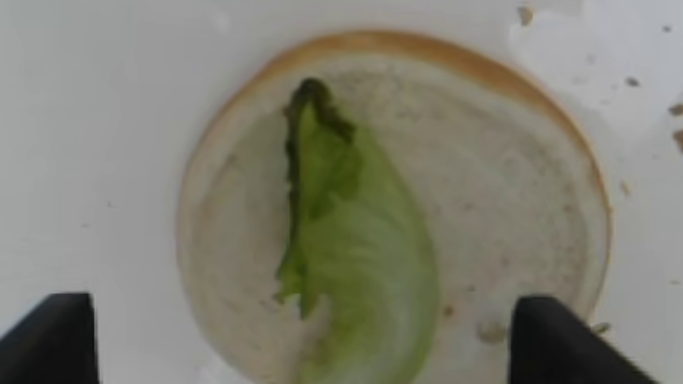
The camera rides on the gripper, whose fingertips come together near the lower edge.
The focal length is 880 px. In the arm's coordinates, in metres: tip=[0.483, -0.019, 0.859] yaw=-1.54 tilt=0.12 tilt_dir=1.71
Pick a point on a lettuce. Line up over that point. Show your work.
Lettuce: at (357, 278)
Going straight down, the gripper lands at: (340, 159)
Offset right in the image ≈ 0.004 m
Offset up in the image ≈ -0.027 m
Image right, in the arm's axes = (cos(yaw), sin(yaw)) = (cos(-1.54), sin(-1.54)) = (0.031, -1.000)
Image up, in the arm's axes = (-sin(yaw), cos(yaw)) = (1.000, 0.031)
Move = offset right × image right + offset up × image up = 0.004 × (0.031, -1.000) + (-0.027) × (1.000, 0.031) = (-0.027, -0.005) m
Goal = tip + move = (0.483, -0.019) + (-0.027, -0.005) = (0.456, -0.024) m
Distance to move = √((-0.027)² + (-0.005)²) = 0.027 m
Lined up before the move (within 0.02 m)? 0.027 ≥ 0.02, so no
